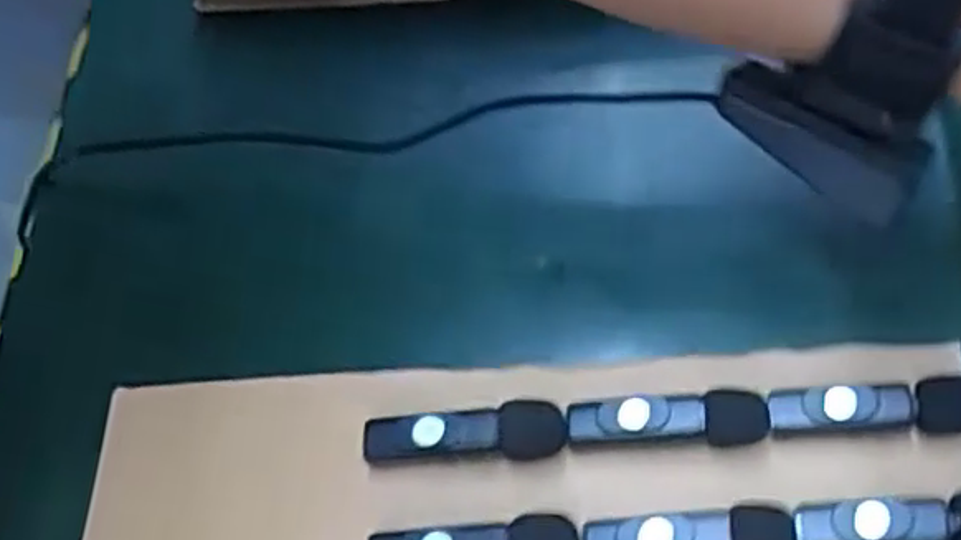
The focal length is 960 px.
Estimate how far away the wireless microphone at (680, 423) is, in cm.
31.5
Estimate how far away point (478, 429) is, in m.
0.31
